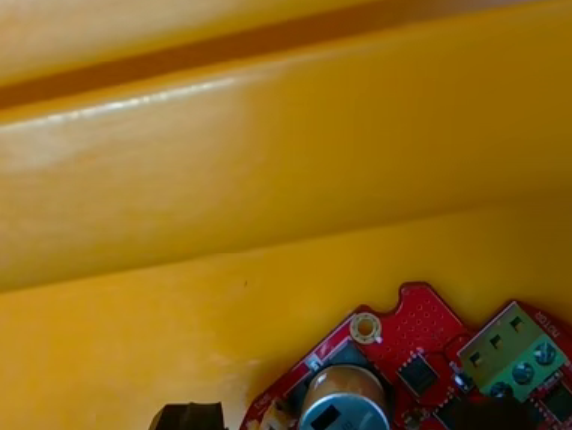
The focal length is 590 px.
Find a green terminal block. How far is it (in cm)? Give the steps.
Location: (517, 352)
Edge pixels: (478, 388), (541, 329)
Apparent size = √((541 - 478)² + (388 - 329)²) = 86 px
Real size ≈ 1.7 cm
Depth = focal length × real size / apparent size = 590 × 1.7 / 86 = 11.7 cm
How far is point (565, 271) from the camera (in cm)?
11.5
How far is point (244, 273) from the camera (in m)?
0.117
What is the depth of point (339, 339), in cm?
11.5
